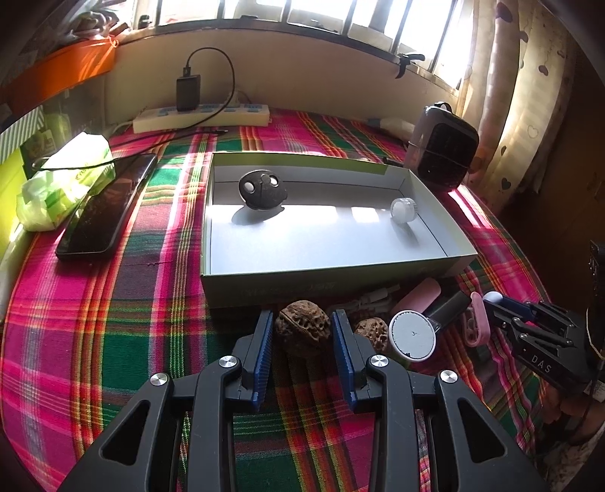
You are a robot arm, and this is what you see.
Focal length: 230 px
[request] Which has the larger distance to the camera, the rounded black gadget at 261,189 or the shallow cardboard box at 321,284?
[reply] the rounded black gadget
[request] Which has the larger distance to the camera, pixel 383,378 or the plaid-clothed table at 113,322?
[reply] the plaid-clothed table at 113,322
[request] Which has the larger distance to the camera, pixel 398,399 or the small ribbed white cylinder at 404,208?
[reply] the small ribbed white cylinder at 404,208
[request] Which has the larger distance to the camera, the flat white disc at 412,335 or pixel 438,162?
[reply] pixel 438,162
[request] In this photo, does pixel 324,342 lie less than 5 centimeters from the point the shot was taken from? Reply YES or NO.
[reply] NO
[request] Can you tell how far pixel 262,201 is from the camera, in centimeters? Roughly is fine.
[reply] About 20 centimeters from the camera.
